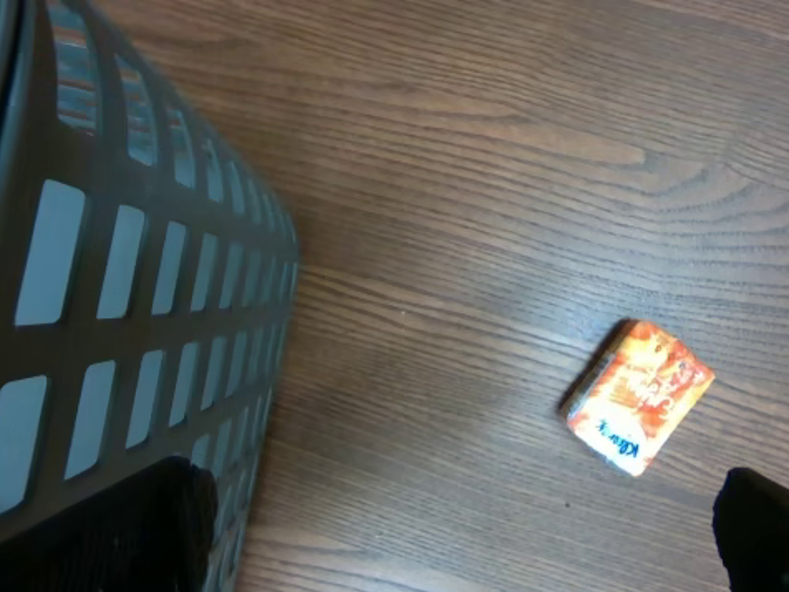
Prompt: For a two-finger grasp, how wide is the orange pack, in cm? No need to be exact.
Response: Around 8 centimetres across.

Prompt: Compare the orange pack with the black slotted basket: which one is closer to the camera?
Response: The black slotted basket, by the look of it.

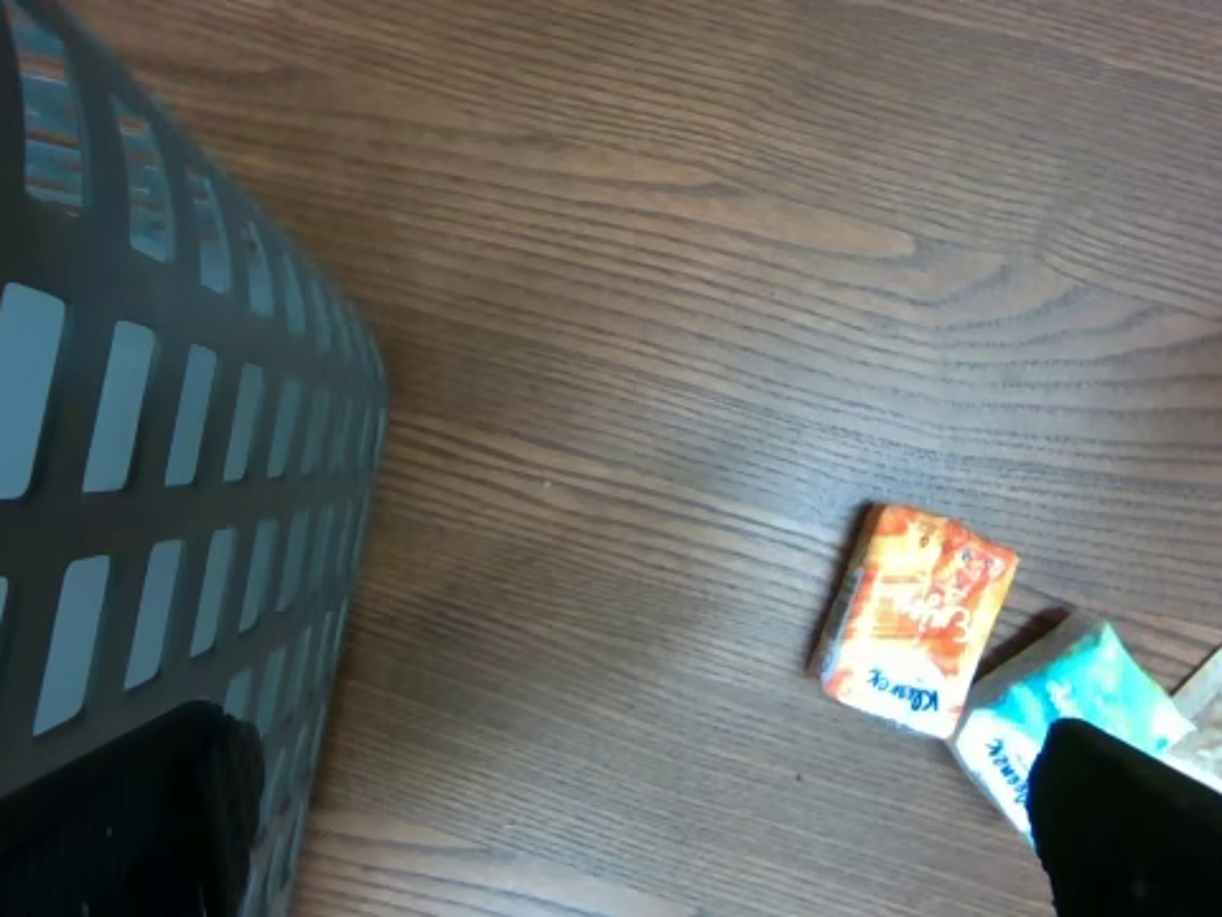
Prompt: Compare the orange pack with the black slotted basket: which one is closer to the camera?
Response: The black slotted basket, by the look of it.

